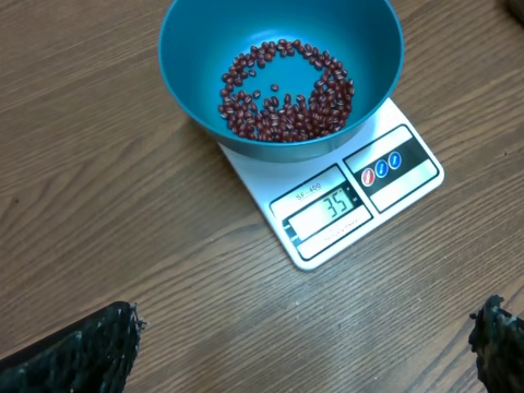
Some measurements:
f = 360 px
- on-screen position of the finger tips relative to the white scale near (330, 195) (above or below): below
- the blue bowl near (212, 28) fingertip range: 26 cm
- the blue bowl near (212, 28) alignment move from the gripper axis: left 8 cm; up 7 cm
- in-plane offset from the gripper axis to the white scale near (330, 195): right 2 cm; down 6 cm
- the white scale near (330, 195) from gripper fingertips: 20 cm
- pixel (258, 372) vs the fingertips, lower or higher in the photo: lower
